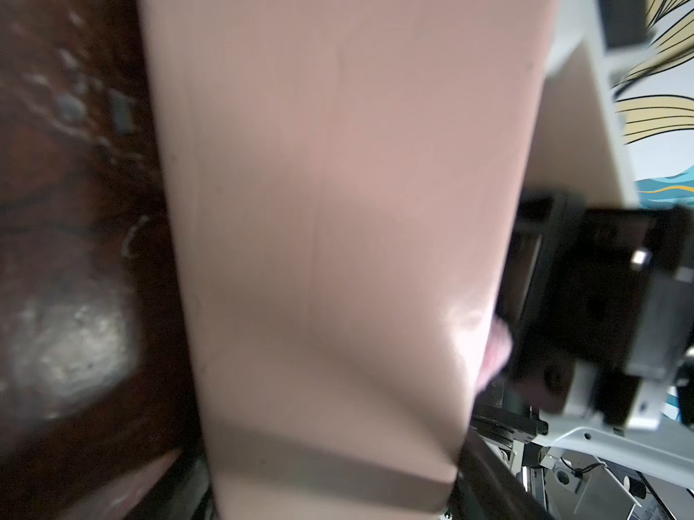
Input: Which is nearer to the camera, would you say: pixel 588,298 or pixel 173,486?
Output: pixel 173,486
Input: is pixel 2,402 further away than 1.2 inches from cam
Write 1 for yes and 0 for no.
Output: 1
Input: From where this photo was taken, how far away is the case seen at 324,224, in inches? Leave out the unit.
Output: 2.1
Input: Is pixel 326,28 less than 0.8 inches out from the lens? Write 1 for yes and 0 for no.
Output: 0
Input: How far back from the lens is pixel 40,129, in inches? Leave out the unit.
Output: 1.8
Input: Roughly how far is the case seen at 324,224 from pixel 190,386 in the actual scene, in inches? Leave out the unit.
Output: 2.5
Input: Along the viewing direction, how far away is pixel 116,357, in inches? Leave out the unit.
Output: 2.5
